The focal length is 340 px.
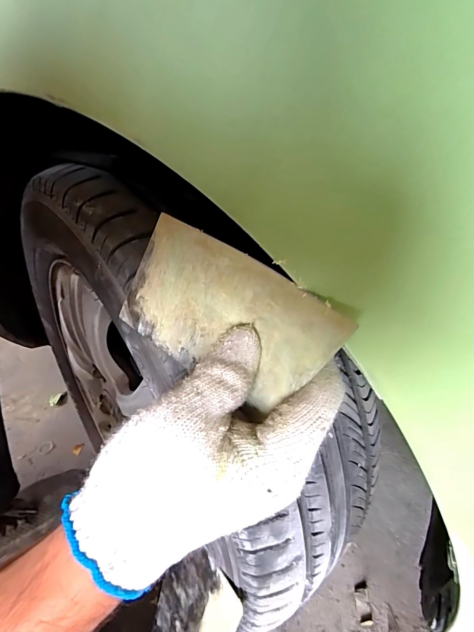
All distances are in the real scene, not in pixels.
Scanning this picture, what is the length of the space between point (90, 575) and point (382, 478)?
0.658 meters

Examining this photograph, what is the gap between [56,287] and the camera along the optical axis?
0.463 m

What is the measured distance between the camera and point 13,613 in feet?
0.427

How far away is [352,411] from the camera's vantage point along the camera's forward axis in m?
0.265

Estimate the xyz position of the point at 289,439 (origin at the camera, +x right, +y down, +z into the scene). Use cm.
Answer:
(2.1, 4.9, 13.7)

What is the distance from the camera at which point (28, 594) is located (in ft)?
0.435

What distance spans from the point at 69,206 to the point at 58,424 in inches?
24.23

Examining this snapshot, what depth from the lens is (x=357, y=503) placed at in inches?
11.16

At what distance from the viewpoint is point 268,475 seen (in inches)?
5.30

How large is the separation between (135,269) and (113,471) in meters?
0.124

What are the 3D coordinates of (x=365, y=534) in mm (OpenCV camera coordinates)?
(214, 363, 573)

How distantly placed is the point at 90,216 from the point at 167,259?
8.2 centimetres

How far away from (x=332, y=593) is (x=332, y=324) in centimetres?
55.4

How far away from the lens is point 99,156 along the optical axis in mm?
268

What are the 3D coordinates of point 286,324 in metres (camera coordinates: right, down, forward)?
(0.022, 0.004, 0.155)

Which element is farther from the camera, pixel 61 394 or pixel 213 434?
pixel 61 394

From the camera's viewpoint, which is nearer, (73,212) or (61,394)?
(73,212)

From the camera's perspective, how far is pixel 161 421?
0.133m

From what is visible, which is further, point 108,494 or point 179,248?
point 179,248

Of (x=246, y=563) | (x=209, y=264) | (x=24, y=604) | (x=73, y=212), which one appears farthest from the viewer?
(x=73, y=212)

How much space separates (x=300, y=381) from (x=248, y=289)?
5.5cm

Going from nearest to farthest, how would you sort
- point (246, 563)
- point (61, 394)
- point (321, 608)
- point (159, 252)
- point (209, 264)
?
point (209, 264), point (159, 252), point (246, 563), point (321, 608), point (61, 394)

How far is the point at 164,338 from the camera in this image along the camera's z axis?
0.682 feet
